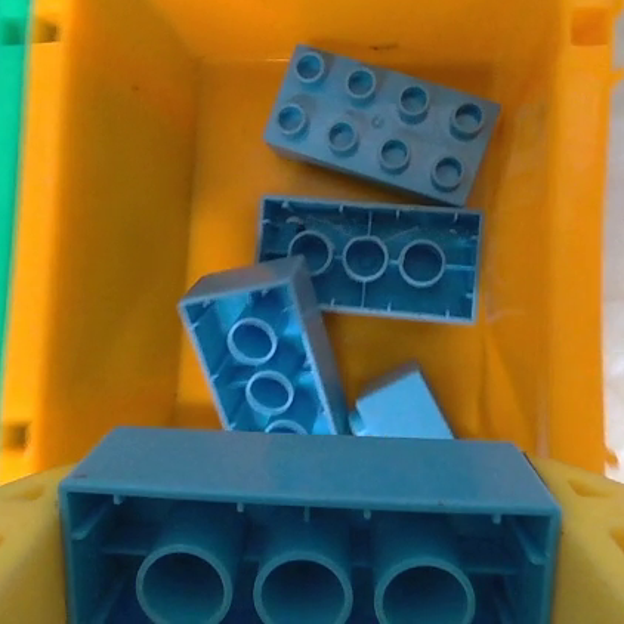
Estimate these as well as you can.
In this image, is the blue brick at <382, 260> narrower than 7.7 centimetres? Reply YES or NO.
YES

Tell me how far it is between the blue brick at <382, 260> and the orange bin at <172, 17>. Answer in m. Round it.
0.09 metres

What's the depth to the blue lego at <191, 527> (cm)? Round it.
7 centimetres

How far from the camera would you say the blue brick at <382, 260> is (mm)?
168 millimetres

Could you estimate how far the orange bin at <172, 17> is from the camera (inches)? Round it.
6 inches

